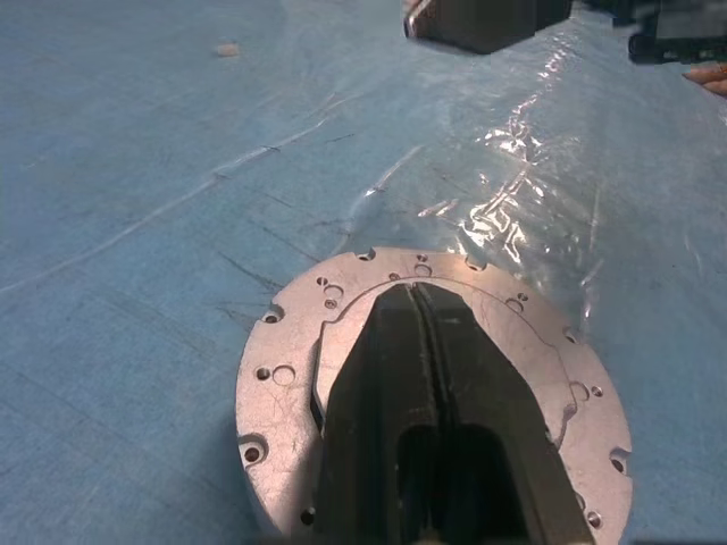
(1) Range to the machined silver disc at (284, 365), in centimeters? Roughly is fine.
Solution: 11 centimeters
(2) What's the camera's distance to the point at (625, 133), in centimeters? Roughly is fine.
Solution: 31 centimeters
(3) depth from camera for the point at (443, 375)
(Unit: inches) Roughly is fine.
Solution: 3 inches
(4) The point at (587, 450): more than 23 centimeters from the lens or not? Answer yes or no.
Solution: No
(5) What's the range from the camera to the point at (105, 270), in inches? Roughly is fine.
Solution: 6 inches
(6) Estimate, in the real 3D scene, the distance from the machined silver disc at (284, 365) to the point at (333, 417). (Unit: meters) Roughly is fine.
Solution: 0.04 meters
